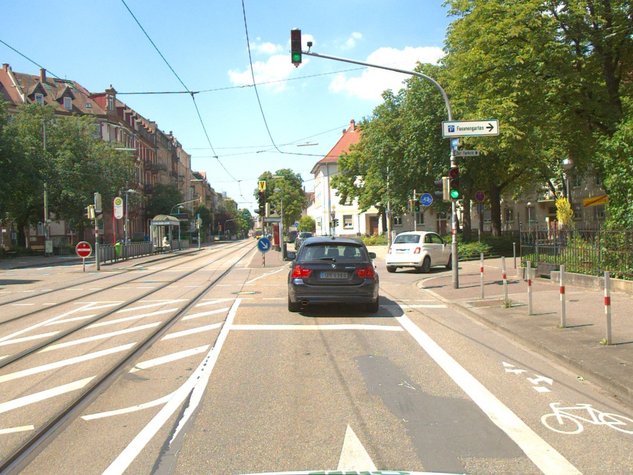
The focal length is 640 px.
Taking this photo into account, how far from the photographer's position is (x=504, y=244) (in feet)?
119

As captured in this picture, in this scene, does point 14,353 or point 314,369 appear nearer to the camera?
point 314,369

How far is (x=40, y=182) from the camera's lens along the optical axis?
45.9 m

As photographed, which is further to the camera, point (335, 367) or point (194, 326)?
point (194, 326)

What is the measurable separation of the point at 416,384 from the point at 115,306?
919 cm

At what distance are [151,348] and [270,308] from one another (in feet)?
14.7

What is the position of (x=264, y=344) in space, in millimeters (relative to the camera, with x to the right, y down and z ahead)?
(-711, 1402, 8756)

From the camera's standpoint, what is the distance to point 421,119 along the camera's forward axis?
114 feet

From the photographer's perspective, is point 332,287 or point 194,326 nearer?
point 194,326

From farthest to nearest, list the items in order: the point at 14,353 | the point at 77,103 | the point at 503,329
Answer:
the point at 77,103
the point at 503,329
the point at 14,353

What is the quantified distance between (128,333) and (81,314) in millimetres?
3281

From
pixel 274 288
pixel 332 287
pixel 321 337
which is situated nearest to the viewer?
pixel 321 337

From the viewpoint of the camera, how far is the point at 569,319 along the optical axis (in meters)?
9.85

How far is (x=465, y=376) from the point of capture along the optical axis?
22.6 ft

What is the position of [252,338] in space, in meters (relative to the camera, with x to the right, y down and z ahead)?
(-0.93, 1.39, 9.27)

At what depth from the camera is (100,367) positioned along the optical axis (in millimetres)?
7304

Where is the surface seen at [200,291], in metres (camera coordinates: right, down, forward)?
(-3.09, 1.36, 17.07)

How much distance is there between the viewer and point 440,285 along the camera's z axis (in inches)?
691

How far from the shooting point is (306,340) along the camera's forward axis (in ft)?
29.9

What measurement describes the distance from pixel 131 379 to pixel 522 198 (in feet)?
224

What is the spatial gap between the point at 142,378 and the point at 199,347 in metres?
1.80

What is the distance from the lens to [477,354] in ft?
26.5

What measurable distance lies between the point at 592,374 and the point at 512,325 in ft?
9.93
